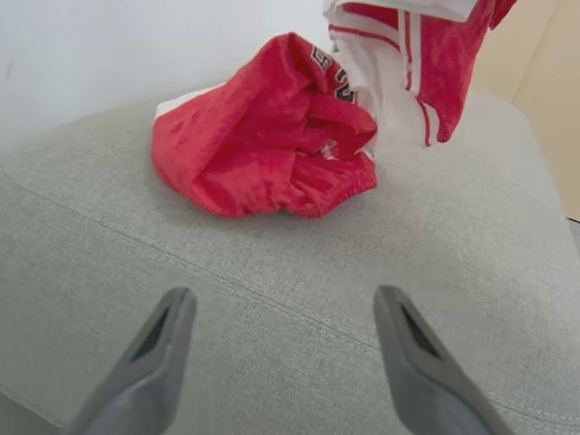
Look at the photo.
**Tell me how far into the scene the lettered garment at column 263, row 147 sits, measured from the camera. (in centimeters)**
32.5 cm

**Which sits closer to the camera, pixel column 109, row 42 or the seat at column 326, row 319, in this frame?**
The seat at column 326, row 319

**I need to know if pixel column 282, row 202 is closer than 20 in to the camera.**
Yes

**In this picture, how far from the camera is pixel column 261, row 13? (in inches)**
38.7 in

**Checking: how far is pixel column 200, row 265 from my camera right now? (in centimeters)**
30.3 cm

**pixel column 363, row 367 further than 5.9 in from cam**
Yes

